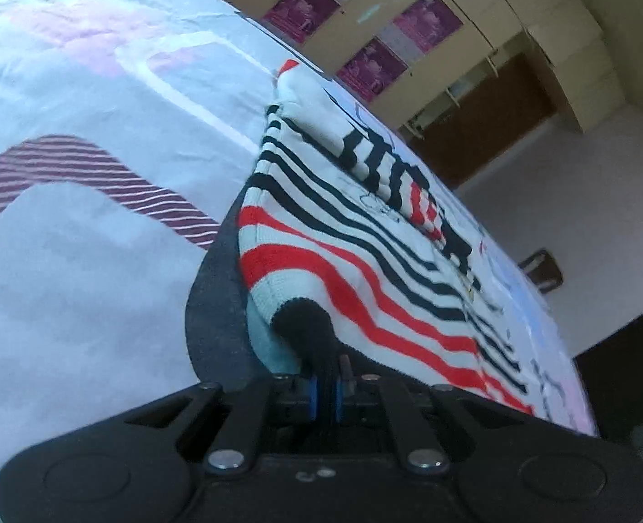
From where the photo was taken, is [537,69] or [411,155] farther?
[537,69]

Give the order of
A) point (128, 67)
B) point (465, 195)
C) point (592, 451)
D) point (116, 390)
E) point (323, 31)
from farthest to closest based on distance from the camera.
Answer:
point (465, 195) → point (323, 31) → point (128, 67) → point (116, 390) → point (592, 451)

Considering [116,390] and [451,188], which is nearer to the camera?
[116,390]

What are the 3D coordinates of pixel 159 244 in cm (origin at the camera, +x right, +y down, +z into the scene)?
(-6.7, -0.8, 12.9)

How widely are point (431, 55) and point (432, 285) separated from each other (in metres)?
2.680

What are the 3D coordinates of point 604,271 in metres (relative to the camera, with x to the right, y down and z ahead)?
(2.064, 0.033, 1.827)

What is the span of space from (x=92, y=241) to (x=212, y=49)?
0.295 metres

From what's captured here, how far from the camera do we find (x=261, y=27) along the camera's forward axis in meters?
0.525

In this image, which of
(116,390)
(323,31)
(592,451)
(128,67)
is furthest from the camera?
(323,31)

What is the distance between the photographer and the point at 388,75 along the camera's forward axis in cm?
239.6

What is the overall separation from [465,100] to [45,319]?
3.529 metres

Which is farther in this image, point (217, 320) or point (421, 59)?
point (421, 59)

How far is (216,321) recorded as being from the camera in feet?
0.424

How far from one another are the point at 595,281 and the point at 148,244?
2.700 m

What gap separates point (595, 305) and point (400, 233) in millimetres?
2365

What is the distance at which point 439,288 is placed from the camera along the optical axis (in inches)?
12.24

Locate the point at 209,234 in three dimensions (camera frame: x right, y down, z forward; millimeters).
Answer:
(-52, -13, 153)

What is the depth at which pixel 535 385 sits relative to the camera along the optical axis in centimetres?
44.8

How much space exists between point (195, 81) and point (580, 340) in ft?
8.214

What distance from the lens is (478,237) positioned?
0.730m

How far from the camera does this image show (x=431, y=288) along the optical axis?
299mm

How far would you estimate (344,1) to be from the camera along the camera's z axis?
77.70 inches

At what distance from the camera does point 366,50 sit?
225.5 cm
